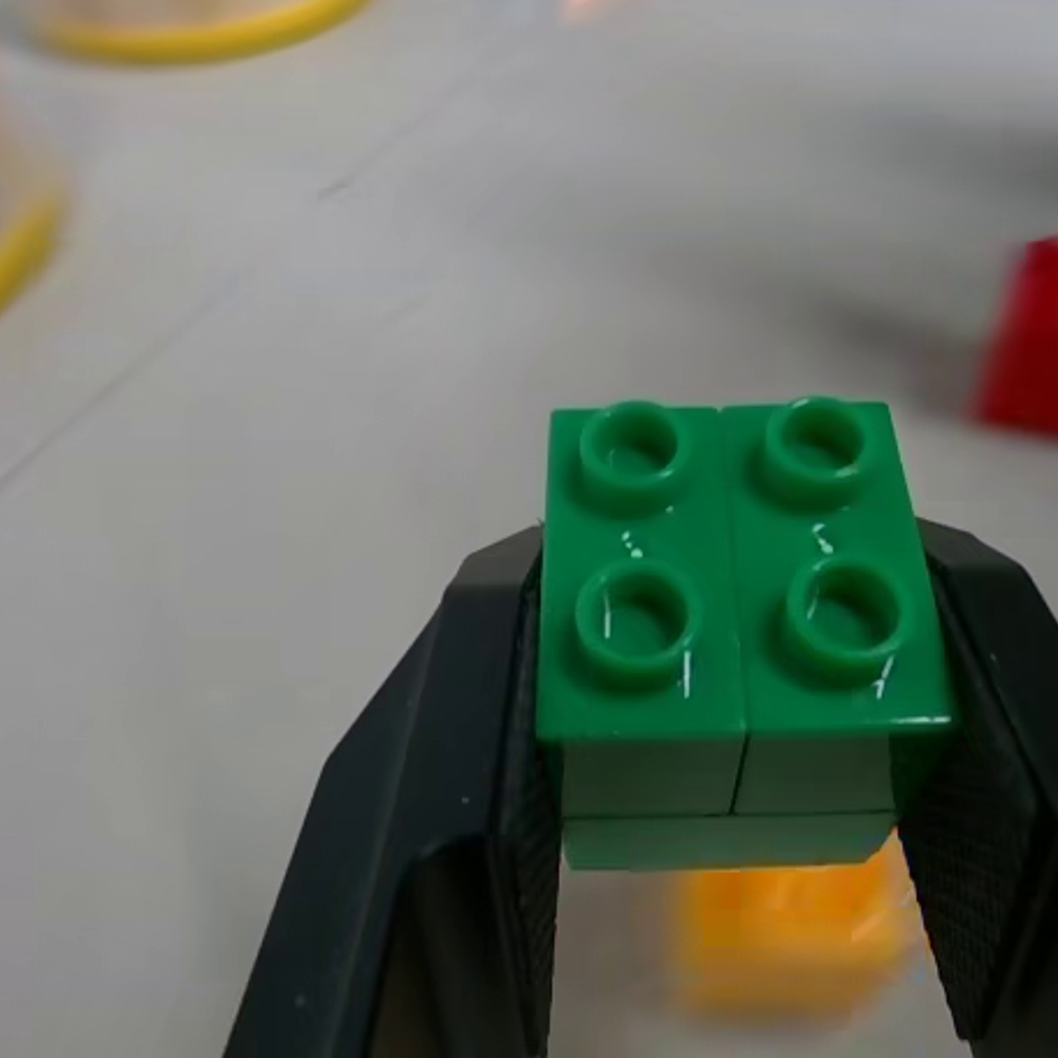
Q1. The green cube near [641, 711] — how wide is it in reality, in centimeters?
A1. It measures about 1.5 cm.

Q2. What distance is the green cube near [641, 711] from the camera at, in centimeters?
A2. I'd estimate 6.8 cm.

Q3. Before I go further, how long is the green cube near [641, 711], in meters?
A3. About 0.036 m, I think.

